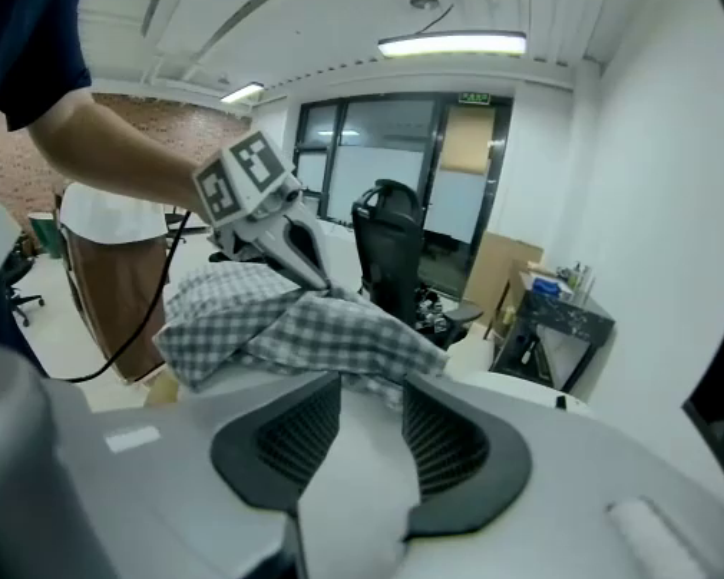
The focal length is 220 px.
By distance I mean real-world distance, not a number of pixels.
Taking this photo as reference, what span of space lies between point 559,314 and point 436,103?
2.815m

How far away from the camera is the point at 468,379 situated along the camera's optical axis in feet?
2.890

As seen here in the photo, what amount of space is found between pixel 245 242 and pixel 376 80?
3355 mm

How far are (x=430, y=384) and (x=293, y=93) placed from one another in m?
4.494

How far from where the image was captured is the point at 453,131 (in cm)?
215.8

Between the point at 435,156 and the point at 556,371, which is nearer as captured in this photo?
the point at 556,371

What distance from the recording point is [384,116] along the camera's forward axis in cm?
255.1

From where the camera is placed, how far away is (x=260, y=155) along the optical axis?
182mm

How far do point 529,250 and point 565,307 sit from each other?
130.5 cm

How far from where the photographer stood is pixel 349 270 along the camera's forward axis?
8.532 ft

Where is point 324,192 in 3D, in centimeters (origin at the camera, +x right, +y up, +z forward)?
(-64.5, 162.8, 342.4)

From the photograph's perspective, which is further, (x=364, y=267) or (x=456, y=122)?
(x=456, y=122)

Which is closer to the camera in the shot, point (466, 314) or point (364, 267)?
point (466, 314)

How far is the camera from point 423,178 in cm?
251.2

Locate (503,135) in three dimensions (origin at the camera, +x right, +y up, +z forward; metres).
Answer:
(1.648, 1.770, 1.851)

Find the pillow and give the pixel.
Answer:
(232, 317)

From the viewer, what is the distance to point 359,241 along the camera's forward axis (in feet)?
3.465

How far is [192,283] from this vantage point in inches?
14.57
